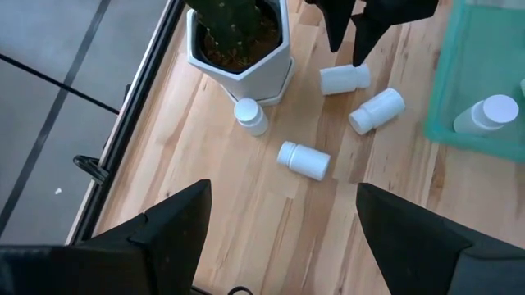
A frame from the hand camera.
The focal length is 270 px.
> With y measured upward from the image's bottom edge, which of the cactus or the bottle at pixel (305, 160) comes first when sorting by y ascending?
the bottle
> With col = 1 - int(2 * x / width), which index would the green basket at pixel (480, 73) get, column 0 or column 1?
column 0
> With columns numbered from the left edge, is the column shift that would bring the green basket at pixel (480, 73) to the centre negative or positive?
negative
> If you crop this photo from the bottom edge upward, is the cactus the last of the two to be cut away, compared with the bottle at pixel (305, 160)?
yes
